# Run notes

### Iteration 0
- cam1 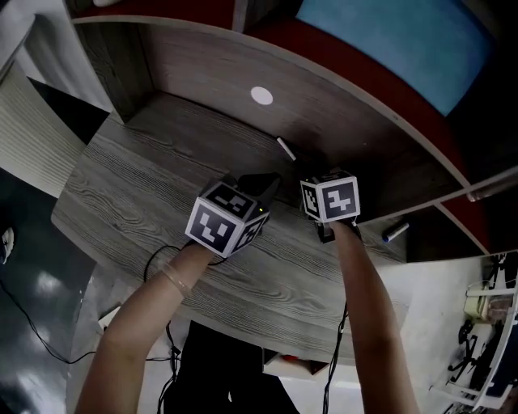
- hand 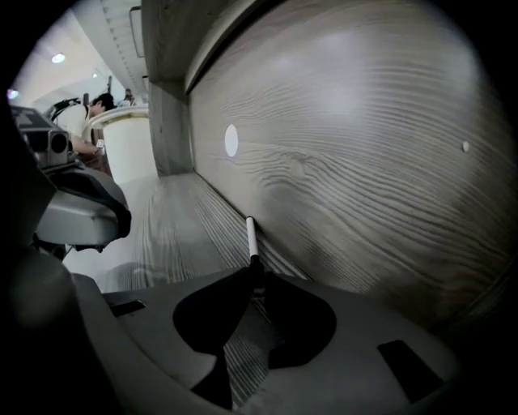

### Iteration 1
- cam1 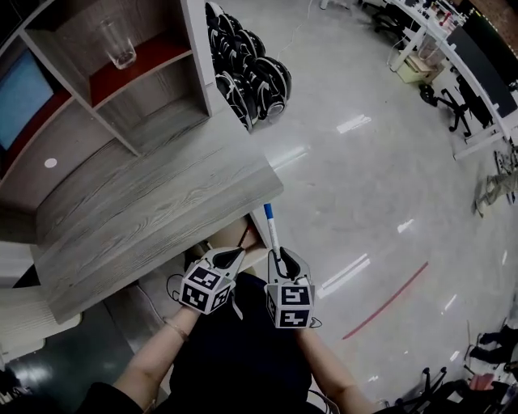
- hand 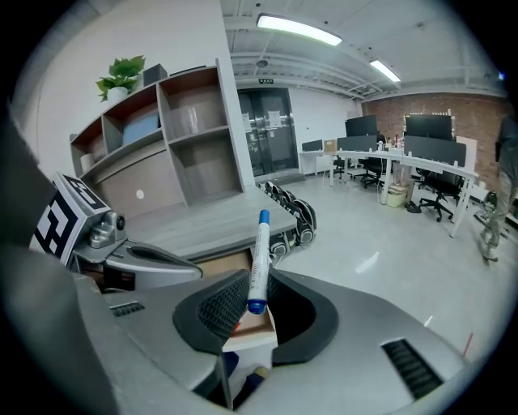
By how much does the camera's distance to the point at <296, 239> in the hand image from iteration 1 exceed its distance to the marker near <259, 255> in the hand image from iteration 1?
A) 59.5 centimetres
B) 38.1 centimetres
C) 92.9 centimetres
C
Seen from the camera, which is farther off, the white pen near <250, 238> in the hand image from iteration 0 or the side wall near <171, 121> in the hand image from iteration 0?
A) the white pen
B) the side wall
B
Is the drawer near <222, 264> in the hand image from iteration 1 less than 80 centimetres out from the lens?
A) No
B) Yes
B
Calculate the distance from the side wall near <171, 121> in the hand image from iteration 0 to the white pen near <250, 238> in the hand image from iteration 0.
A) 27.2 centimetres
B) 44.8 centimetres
B
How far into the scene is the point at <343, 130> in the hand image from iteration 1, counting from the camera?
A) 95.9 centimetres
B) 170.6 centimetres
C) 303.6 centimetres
C
